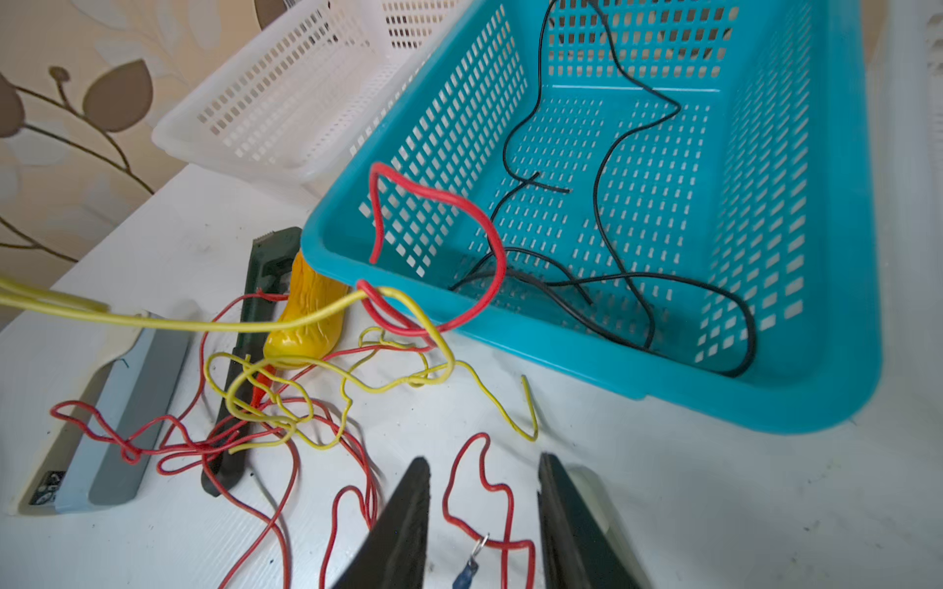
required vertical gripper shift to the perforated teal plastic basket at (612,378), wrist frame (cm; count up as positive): 0.5
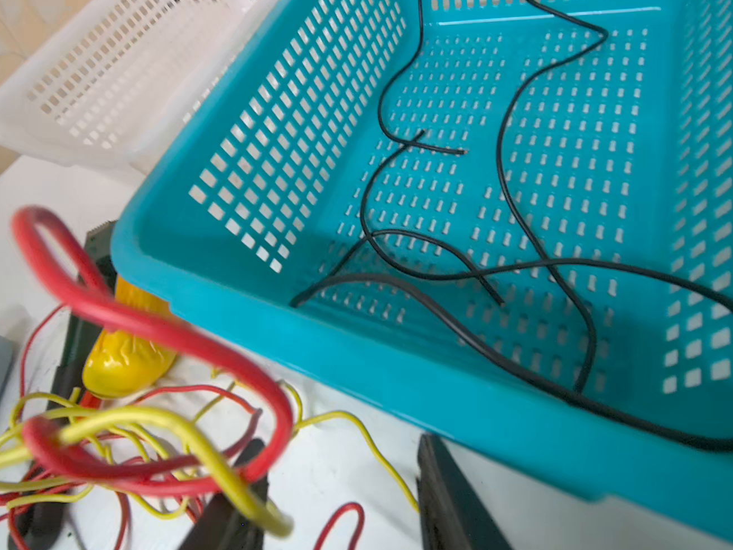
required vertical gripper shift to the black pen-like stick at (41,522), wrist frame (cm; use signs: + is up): -14.2
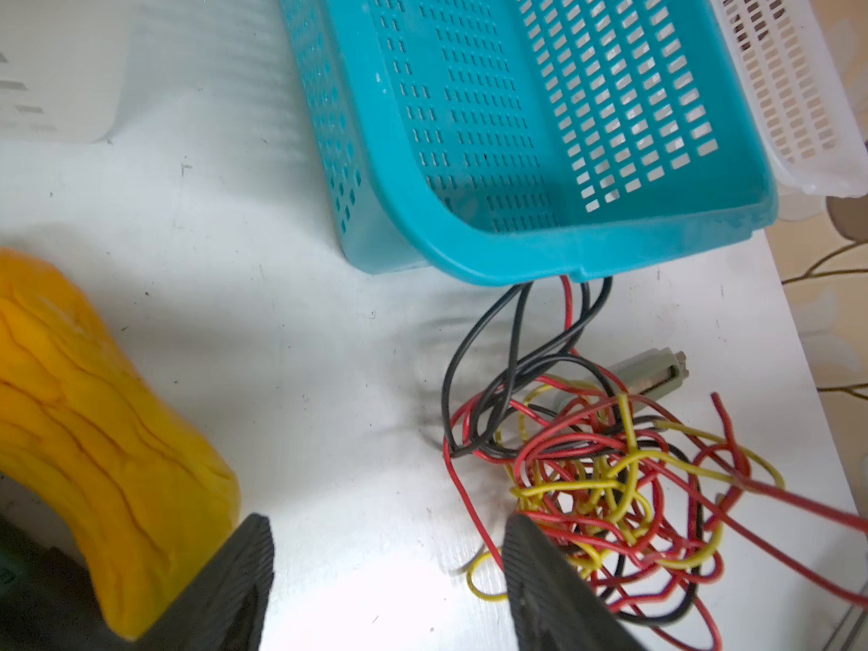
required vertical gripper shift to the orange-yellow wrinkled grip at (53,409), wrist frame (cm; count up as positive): 2.5
